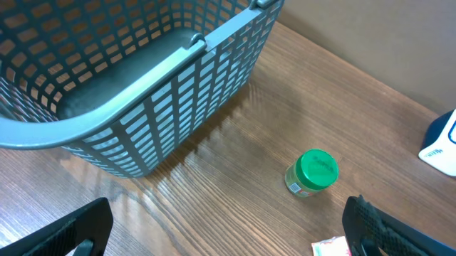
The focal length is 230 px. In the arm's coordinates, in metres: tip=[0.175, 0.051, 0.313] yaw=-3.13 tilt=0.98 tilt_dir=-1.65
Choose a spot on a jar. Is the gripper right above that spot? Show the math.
Jar: at (312, 173)
Going straight down, the gripper lands at: (201, 245)
Offset right in the picture ≈ 0.169 m
Offset up in the picture ≈ 0.102 m
Picture right, in the arm's axes = (cos(yaw), sin(yaw)) = (cos(-3.13), sin(-3.13)) = (-1.000, -0.012)
Picture up, in the arm's axes = (-sin(yaw), cos(yaw)) = (0.012, -1.000)
Move = offset right × picture right + offset up × picture up = 0.169 × (-1.000, -0.012) + 0.102 × (0.012, -1.000) = (-0.168, -0.104) m
New position = tip + move = (0.175, 0.051) + (-0.168, -0.104) = (0.007, -0.053) m
Length of the move = √((-0.168)² + (-0.104)²) = 0.198 m
Lined up (within 0.02 m)? 0.198 ≥ 0.02, so no
